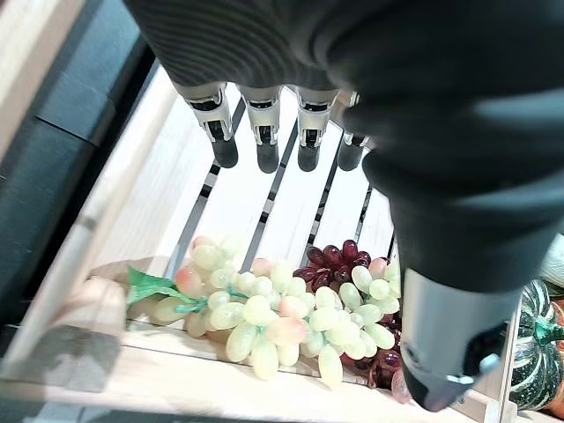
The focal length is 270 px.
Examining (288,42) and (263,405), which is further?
(263,405)

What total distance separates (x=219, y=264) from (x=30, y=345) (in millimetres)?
155

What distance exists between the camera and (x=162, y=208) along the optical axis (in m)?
0.264

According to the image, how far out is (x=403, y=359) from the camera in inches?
3.13

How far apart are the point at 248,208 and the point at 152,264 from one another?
11.2cm

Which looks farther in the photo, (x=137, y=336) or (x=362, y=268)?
(x=362, y=268)

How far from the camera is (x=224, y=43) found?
6.6 cm

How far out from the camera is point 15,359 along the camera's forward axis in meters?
0.119

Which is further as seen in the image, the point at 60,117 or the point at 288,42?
the point at 60,117

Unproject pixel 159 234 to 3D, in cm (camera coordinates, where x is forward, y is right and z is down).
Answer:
(26.3, -12.1, 0.5)

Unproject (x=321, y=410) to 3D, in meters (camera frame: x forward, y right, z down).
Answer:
(0.201, 0.025, 0.130)

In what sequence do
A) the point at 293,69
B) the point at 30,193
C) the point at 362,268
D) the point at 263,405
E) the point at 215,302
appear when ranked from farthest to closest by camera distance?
the point at 362,268 → the point at 215,302 → the point at 263,405 → the point at 30,193 → the point at 293,69

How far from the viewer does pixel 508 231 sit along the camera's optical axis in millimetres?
48

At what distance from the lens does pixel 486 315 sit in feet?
0.188

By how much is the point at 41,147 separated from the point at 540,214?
0.198 m

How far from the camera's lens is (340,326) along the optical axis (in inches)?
10.12

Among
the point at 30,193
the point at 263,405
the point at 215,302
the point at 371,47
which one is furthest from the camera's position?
the point at 215,302

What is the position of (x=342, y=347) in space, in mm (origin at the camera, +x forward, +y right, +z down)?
(257, 51, 110)

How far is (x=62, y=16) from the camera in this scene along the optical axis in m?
0.129

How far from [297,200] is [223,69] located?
0.269 metres

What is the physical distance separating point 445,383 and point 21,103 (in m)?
0.200

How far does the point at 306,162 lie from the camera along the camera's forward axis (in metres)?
0.170

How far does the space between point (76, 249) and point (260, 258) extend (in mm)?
181
